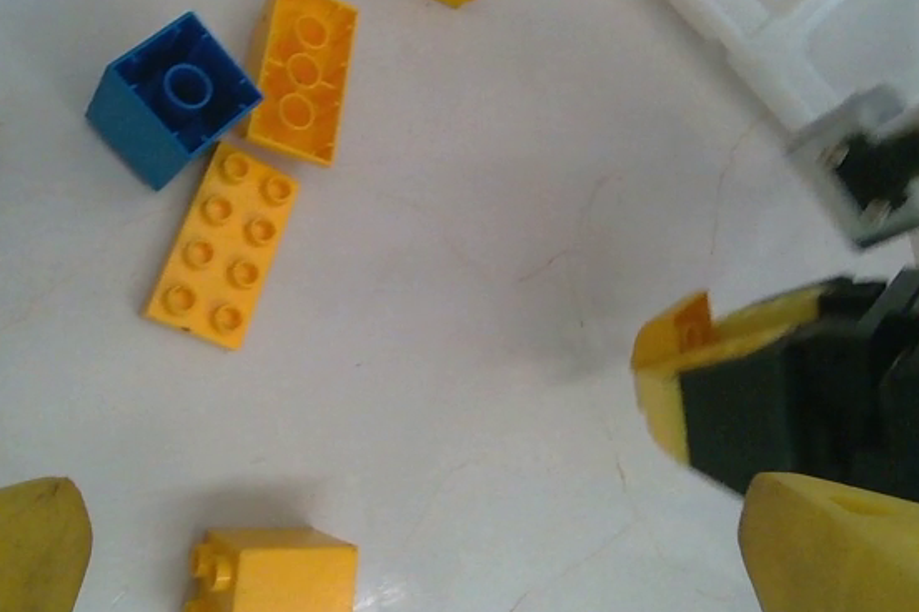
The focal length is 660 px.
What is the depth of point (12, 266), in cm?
18.7
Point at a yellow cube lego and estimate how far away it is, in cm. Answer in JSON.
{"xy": [273, 594], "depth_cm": 18.4}
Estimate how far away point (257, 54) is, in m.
0.225
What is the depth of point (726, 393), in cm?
20.7
